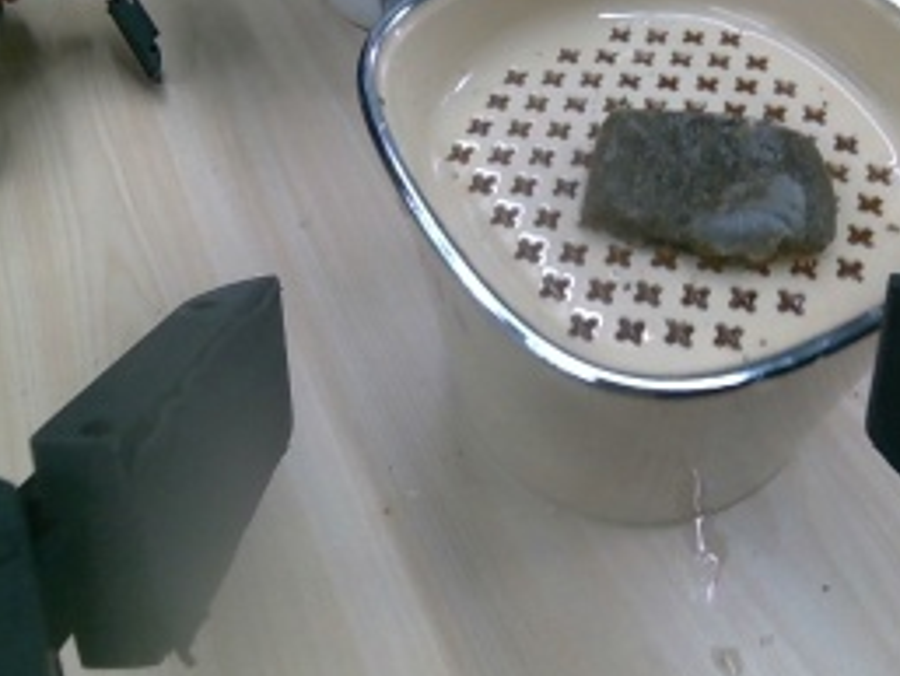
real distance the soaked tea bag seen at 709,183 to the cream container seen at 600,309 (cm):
4
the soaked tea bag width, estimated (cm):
6
